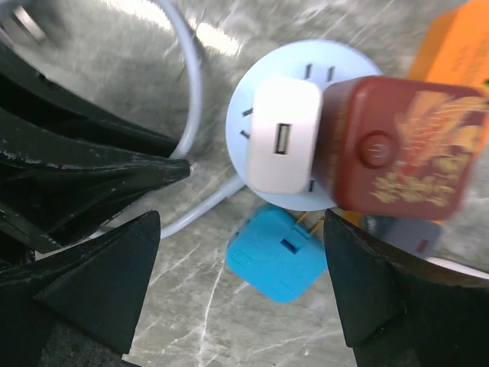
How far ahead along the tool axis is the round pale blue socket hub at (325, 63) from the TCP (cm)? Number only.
7.7
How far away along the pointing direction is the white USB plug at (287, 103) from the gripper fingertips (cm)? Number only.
1.7
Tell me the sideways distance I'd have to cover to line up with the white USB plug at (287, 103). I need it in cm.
right: 2.0
